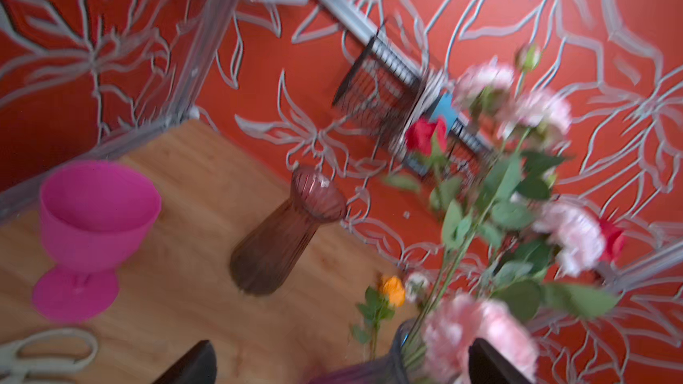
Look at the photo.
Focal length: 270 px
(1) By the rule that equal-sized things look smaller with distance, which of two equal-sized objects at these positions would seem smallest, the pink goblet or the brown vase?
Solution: The brown vase.
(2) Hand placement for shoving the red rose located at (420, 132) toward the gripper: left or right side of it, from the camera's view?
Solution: Right.
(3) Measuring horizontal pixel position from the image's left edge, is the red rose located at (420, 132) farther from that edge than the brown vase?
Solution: Yes.
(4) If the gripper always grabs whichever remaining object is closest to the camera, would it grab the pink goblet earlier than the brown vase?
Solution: Yes.
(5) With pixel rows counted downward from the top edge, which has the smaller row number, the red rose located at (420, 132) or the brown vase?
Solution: The red rose.
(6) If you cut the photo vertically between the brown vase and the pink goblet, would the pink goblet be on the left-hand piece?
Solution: Yes.
